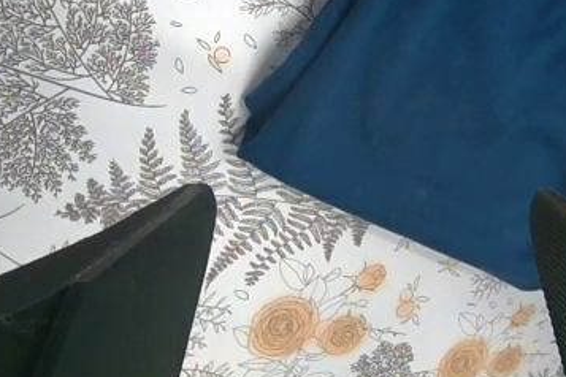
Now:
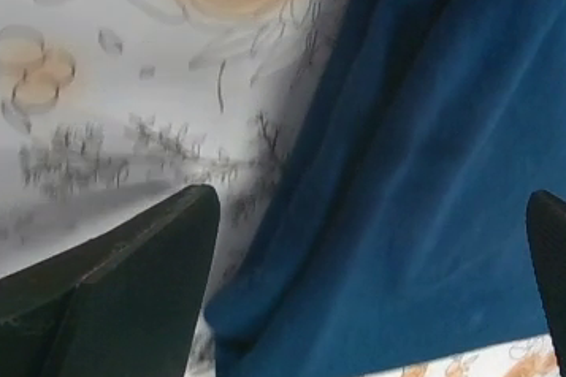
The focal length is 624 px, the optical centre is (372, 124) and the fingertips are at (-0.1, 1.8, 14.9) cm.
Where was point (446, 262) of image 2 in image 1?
[402, 117]
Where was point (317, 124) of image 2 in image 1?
out of view
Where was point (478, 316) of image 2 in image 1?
[423, 191]
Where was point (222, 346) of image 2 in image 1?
[249, 128]
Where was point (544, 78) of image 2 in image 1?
out of view
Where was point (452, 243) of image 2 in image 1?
[407, 102]
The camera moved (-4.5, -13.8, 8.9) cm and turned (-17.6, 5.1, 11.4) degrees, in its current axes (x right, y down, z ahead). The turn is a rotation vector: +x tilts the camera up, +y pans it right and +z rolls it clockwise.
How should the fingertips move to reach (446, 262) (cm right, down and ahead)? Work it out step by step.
Same point in image 1: (402, 117)
Lens distortion: small
With the camera's turn undone = (402, 117) rotated by (17.6, -5.1, -11.4) degrees = (325, -81)
Disparity in y = -81 - 262 = -343 px
Pixels from centre = -81 - 124 = -205 px
Depth = (focal length * move down - pixels from centre * move ahead) / disparity = (624 * (-13.8) - (-205) * 8.9) / (-343) = (-8611.2 - (-1824.5)) / (-343) = -6786.7 / (-343) = 19.8 cm
Right of the camera = (x - centre x) * depth / focal length = (446 - 372) * 19.8 / 624 = 2.3 cm
Down from the camera = (y - centre y) * depth / focal length = (262 - 124) * 19.8 / 624 = 4.4 cm
Offset = (right, down, depth) - fingertips = (2.3, 4.4, 19.8) - (-0.1, 1.8, 14.9) = (2.4, 2.6, 4.9) cm
Between the fingers? no
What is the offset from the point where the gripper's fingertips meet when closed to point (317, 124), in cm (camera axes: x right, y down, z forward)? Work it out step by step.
Same point in image 1: out of view, so can't triangulate
Depth by eye: about 16.6 cm
Right of the camera = (x - centre x) * depth / focal length = (317 - 372) * 16.6 / 624 = -1.5 cm
Down from the camera = (y - centre y) * depth / focal length = (124 - 124) * 16.6 / 624 = 0.0 cm
Offset = (right, down, depth) - fingertips = (-1.5, 0.0, 16.6) - (-0.1, 1.8, 14.9) = (-1.4, -1.8, 1.7) cm
Between the fingers? no
